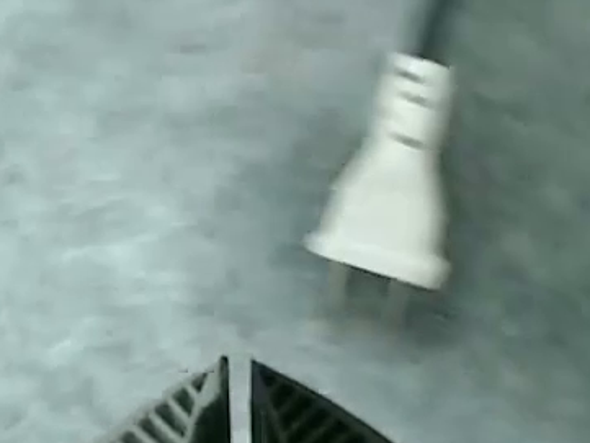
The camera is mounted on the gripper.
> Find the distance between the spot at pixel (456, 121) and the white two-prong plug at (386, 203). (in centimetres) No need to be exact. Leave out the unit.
2
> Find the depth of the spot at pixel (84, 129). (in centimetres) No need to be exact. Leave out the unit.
15
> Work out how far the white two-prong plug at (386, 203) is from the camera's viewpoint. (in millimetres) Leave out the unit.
126
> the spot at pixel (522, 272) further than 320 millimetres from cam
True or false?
false
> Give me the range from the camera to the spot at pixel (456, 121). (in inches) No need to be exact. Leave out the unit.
5
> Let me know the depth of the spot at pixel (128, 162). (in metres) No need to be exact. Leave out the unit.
0.15
